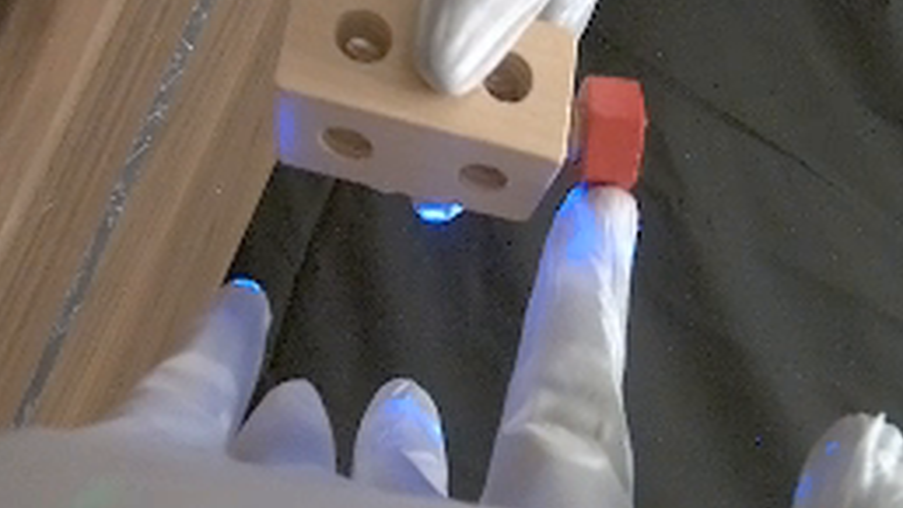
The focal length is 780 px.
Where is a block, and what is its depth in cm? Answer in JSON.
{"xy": [418, 92], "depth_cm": 13.9}
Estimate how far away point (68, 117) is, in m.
0.316
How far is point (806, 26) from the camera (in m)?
0.722
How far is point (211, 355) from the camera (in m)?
0.131
